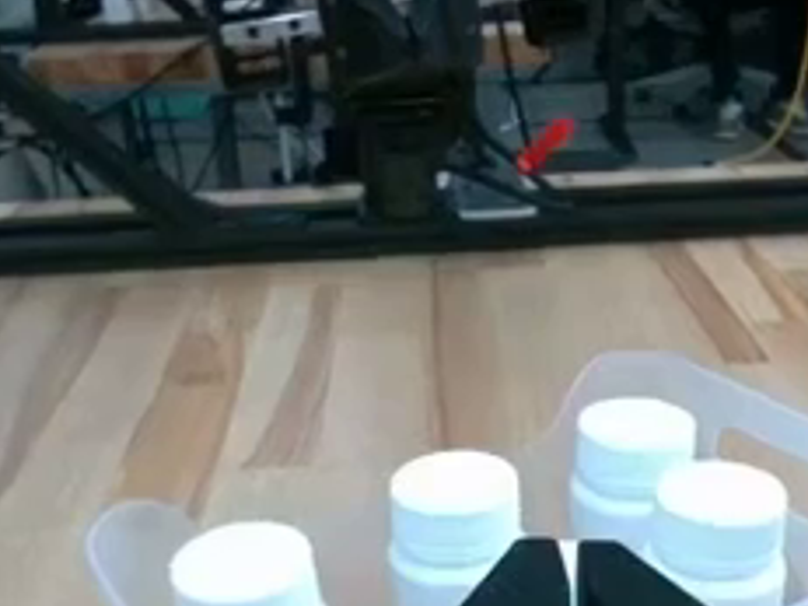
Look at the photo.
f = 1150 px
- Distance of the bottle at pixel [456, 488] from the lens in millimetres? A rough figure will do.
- 318 mm
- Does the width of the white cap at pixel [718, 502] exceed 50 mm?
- no
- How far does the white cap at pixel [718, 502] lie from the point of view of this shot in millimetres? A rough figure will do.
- 300 mm
